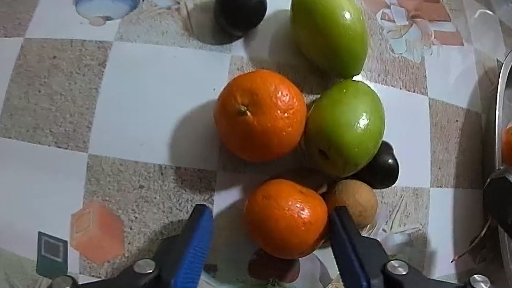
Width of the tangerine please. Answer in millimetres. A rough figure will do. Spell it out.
Thirty-six millimetres
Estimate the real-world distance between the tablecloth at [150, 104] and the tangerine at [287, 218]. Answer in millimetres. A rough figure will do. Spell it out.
Eighty-six millimetres
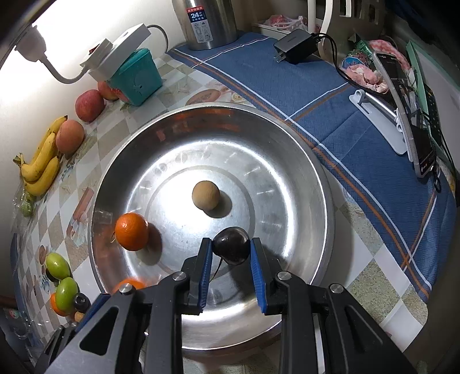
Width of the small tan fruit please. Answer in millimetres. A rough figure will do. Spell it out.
Twenty-five millimetres
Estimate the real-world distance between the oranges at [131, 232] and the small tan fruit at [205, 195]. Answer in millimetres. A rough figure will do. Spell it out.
Seventy-five millimetres
